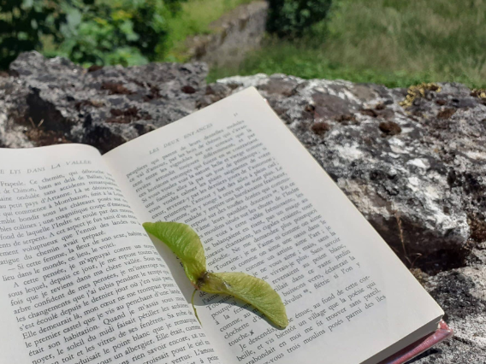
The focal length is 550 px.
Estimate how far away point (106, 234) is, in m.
0.22
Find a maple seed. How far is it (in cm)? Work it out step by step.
Position in the image: (217, 279)
Opposite edges: (144, 223), (287, 322)
Apparent size = √((287 - 144)² + (322 - 223)²) = 174 px
Physical size ≈ 7.0 cm
Distance from the camera = focal length · physical size / apparent size = 550 · 7.0 / 174 = 22.1 cm
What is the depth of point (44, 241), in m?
0.22
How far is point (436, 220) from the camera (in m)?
0.26
